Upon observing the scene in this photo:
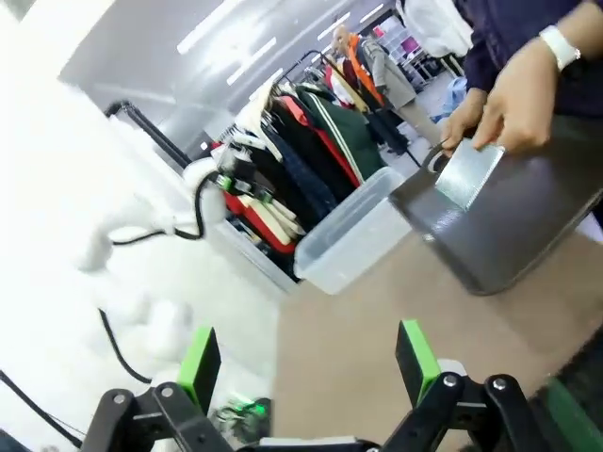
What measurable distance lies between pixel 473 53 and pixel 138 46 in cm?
259.1

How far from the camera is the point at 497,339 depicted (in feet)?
1.149

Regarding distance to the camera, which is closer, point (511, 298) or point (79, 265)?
point (511, 298)

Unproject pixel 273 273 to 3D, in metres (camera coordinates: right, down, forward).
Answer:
(-0.201, 0.277, 2.366)

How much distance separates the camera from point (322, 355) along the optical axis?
0.635 metres

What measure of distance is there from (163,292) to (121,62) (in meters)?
1.807

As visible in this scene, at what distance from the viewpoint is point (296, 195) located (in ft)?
6.579

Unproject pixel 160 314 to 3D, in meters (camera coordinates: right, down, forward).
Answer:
(-0.400, 0.228, 0.884)

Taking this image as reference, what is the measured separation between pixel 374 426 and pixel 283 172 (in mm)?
1683

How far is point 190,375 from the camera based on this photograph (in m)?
0.107

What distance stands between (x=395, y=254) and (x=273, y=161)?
1356 mm

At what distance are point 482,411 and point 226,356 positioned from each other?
37.32 inches

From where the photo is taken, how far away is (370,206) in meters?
0.853

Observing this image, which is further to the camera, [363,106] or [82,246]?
[363,106]

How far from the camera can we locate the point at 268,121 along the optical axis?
73.34 inches

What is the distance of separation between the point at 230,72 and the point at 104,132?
3612 mm

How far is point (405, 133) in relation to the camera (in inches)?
161.81

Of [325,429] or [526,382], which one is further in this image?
[325,429]

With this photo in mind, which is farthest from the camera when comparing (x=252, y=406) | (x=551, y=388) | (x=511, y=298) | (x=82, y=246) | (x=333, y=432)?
(x=252, y=406)

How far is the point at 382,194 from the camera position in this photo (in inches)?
32.81

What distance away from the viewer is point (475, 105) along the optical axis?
510mm

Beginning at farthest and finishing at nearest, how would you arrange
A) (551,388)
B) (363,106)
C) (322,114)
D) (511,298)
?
(363,106) → (322,114) → (511,298) → (551,388)

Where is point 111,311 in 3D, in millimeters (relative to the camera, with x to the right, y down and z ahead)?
(-535, 217, 833)
